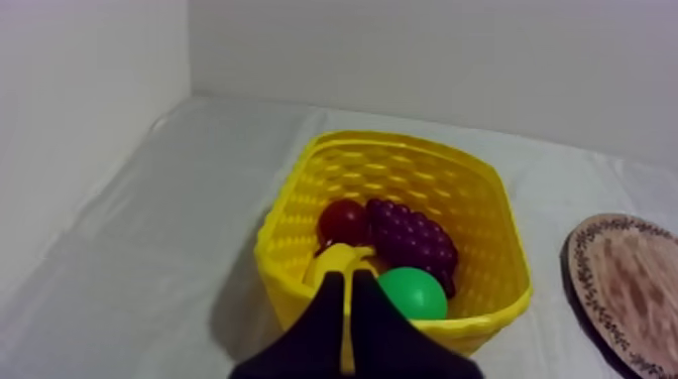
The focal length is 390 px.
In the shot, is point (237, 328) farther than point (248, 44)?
No

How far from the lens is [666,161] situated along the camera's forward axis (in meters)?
0.65

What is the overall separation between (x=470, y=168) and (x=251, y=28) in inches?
19.79

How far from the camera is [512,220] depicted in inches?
11.42

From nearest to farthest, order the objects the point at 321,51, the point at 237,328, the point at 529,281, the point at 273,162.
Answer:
the point at 529,281
the point at 237,328
the point at 273,162
the point at 321,51

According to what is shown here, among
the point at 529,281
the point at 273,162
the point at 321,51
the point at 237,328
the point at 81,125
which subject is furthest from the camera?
the point at 321,51

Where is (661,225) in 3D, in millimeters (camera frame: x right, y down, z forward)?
(532, 53, 480)

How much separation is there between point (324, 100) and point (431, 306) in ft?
1.71

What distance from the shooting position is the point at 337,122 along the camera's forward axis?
0.67 metres

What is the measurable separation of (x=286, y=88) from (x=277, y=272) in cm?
55.0

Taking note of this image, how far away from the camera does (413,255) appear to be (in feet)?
1.15

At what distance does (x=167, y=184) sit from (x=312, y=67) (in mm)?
351

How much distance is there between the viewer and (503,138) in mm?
677

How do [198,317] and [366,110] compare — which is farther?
[366,110]

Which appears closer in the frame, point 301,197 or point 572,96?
point 301,197

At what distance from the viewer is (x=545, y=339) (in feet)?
1.06

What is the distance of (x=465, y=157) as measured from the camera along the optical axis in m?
0.37

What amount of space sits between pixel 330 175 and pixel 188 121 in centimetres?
38.4

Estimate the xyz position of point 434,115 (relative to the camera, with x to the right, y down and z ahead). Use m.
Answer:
(0.179, -0.146, 0.709)

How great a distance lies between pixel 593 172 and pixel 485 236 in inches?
17.07

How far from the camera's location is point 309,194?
1.218ft

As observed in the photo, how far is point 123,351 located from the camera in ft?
0.92

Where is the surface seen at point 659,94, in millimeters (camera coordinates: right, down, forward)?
(663, -205, 585)
